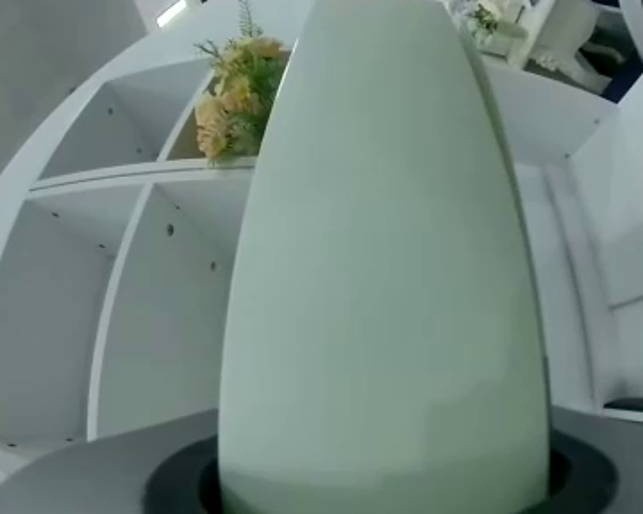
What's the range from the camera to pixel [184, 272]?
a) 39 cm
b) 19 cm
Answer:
a
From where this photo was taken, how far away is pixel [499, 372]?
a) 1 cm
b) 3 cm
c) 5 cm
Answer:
c
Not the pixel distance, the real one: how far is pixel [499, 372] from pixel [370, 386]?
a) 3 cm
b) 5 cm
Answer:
a
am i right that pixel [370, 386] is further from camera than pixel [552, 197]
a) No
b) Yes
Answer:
a
